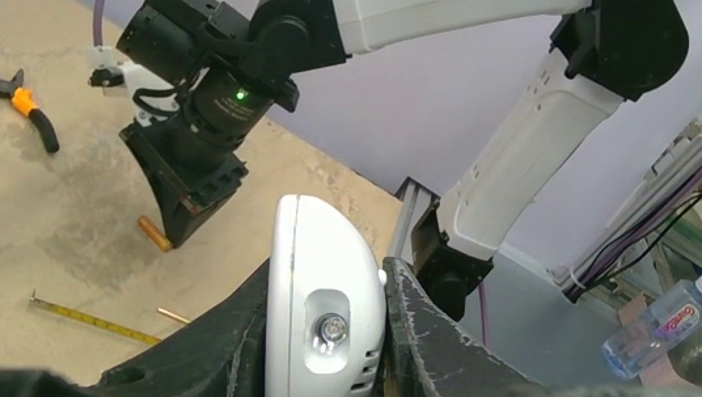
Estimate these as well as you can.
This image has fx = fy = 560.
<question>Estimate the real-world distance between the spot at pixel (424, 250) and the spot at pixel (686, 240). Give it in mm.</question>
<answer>about 931 millimeters</answer>
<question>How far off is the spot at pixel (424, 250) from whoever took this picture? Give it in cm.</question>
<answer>about 55 centimeters</answer>
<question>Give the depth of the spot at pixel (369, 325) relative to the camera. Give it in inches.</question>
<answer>about 4 inches</answer>
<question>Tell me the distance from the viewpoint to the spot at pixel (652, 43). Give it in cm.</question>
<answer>about 38 centimeters</answer>
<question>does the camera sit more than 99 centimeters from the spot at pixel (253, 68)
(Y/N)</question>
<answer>N</answer>
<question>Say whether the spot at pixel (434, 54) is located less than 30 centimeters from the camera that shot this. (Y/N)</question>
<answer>N</answer>
